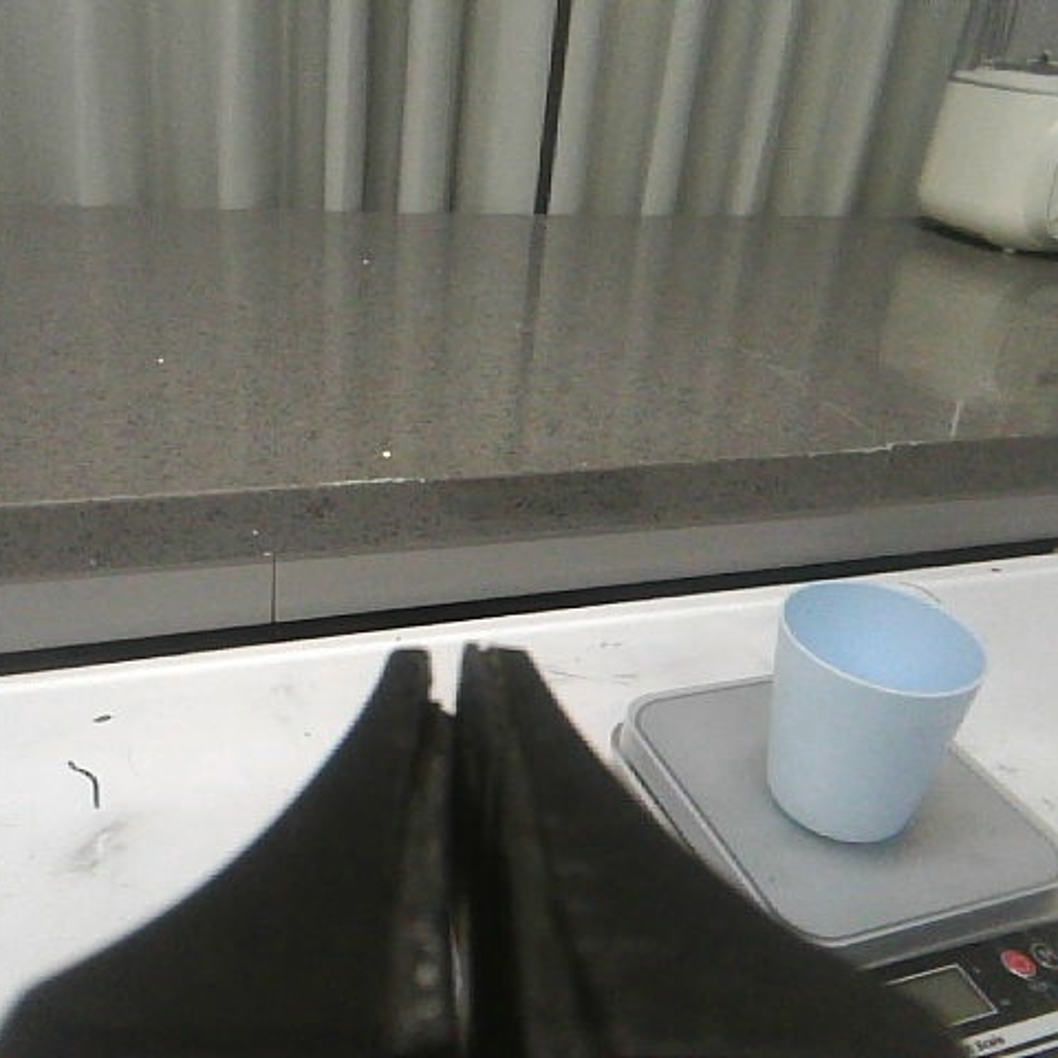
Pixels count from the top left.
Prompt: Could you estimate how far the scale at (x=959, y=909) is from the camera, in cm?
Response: approx. 40.5 cm

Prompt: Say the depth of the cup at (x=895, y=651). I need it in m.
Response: approx. 0.434 m

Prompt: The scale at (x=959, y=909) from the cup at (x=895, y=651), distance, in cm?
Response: approx. 9.6 cm

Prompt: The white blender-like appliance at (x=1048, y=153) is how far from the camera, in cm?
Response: approx. 112.5 cm

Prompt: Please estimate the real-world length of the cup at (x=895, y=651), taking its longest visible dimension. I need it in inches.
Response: approx. 3.9 in

